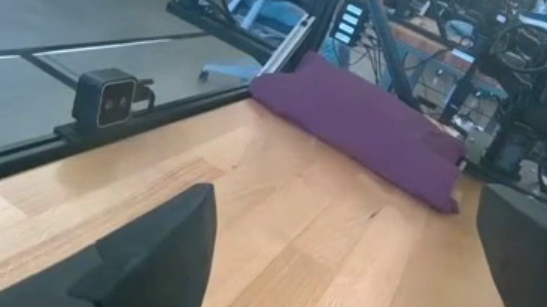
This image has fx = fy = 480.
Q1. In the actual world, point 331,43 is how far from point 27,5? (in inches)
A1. About 107.4 inches apart.

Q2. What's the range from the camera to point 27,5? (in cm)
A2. 290.9 centimeters or so.

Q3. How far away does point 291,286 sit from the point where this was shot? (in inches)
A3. Estimated at 14.3 inches.

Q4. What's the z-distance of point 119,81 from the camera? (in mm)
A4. Point 119,81 sits about 435 millimeters away.

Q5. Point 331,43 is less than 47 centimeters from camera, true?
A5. No.

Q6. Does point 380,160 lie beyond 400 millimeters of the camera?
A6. Yes.

